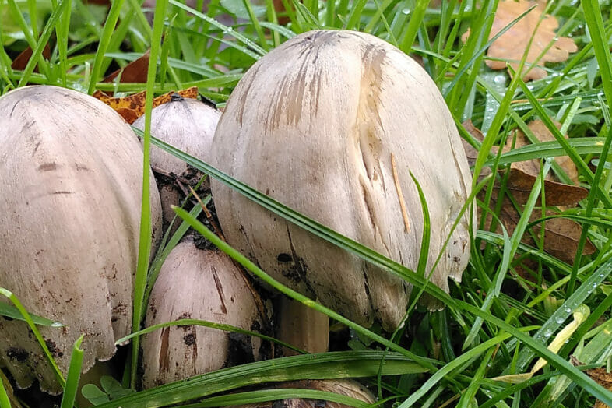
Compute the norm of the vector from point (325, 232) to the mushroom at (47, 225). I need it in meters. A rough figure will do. 0.06 m
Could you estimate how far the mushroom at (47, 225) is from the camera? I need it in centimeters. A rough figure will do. 24 cm
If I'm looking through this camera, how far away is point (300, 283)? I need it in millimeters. 250 mm
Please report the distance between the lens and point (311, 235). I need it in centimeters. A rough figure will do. 24 cm
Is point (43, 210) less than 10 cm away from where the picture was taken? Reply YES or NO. NO
